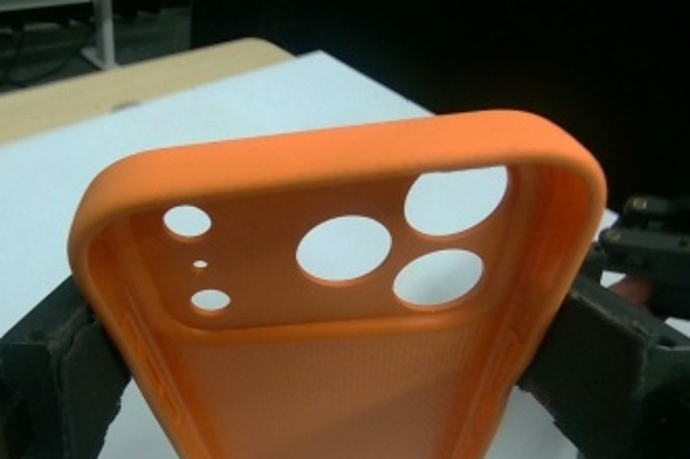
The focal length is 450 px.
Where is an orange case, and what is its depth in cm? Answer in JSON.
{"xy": [326, 389], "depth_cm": 9.6}
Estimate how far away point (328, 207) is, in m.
0.069
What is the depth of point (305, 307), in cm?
8.3
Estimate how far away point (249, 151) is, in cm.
6.3
